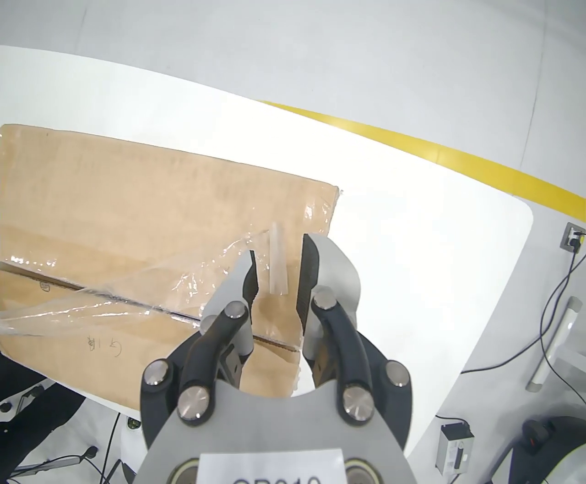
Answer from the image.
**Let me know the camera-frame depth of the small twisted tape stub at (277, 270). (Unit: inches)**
6.5

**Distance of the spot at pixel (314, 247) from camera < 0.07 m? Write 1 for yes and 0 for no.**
0

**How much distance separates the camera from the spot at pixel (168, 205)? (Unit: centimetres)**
17.2

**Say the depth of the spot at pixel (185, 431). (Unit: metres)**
0.054

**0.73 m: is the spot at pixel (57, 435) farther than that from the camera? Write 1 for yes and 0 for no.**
1

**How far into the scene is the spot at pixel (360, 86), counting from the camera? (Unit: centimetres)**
83.5

